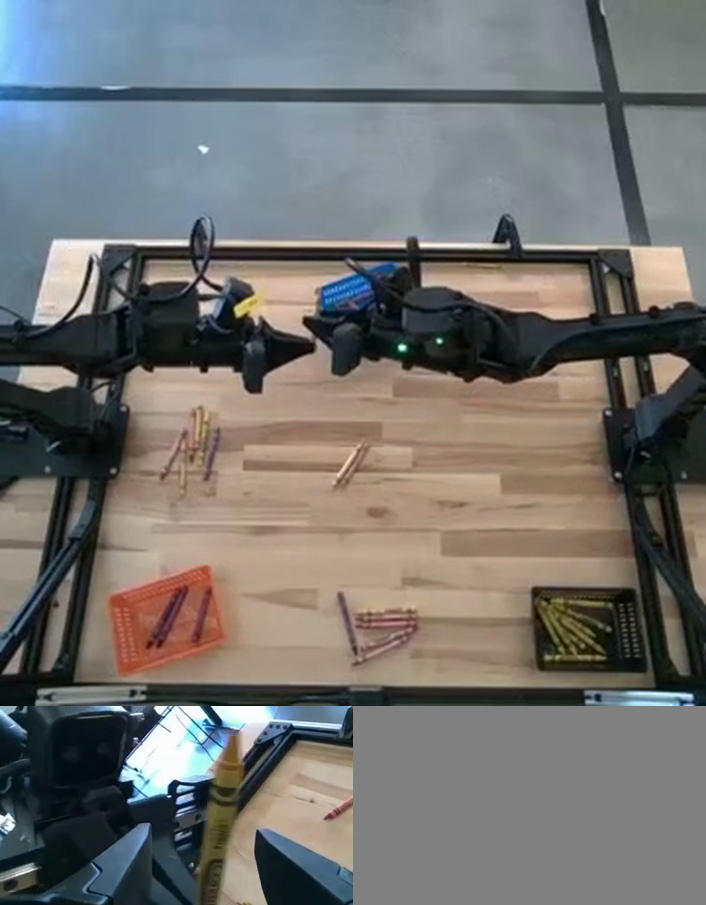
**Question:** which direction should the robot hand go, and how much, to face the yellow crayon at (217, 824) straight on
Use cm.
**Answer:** 0.1 right, 0.8 up

